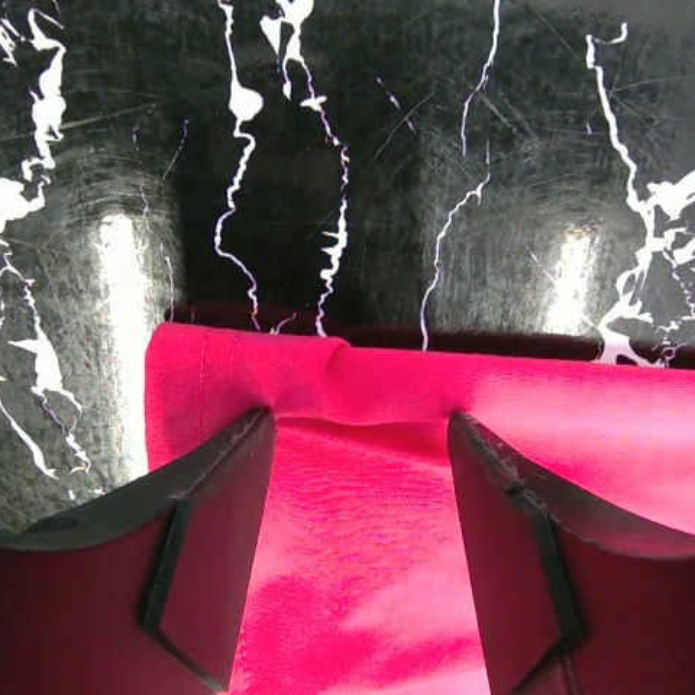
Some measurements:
<question>Is there a pink cloth in this image? Yes or no?</question>
<answer>Yes</answer>
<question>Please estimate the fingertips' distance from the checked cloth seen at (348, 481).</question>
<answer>Not found</answer>
